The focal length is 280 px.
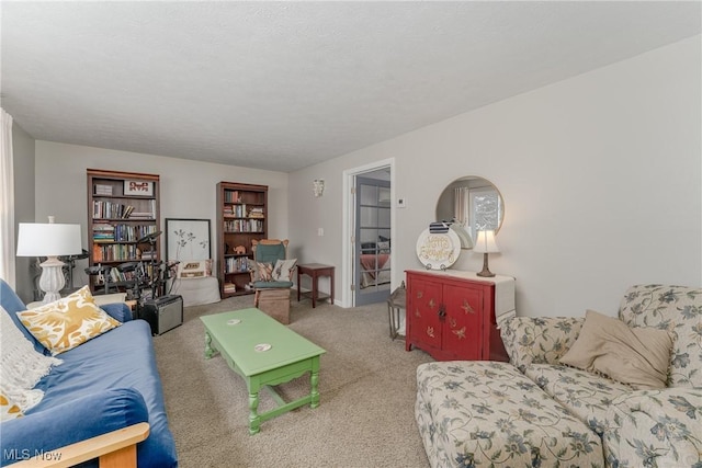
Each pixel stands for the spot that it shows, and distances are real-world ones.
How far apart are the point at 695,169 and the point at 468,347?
172 cm

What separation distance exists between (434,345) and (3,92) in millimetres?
4088

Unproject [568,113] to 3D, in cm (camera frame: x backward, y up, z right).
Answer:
(-206, 88, 158)

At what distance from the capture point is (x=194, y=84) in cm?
217

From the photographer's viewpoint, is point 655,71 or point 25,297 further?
point 25,297

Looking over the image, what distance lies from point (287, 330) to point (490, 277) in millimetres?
1653

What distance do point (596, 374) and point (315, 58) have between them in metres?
2.41

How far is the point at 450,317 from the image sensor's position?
2320 millimetres

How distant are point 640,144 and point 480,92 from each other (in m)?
1.08

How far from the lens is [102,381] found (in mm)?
1415

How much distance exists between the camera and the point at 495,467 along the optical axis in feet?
3.37

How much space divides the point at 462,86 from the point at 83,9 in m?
2.31

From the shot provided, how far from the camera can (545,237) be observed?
219 cm

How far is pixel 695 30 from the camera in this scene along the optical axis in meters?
1.56

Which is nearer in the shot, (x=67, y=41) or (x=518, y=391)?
(x=518, y=391)

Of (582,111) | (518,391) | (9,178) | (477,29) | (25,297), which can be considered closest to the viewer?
(518,391)

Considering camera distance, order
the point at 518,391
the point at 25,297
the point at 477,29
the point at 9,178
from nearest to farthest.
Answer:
the point at 518,391 → the point at 477,29 → the point at 9,178 → the point at 25,297

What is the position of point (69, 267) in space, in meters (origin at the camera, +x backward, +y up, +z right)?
(-3.50, -0.42, -3.47)

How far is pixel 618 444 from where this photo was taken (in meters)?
1.02

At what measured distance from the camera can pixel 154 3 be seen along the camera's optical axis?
1.37 metres

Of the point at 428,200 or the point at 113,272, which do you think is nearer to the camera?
the point at 428,200

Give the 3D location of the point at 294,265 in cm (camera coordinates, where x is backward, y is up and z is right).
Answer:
(-416, -47, -83)

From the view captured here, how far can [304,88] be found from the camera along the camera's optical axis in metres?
2.23
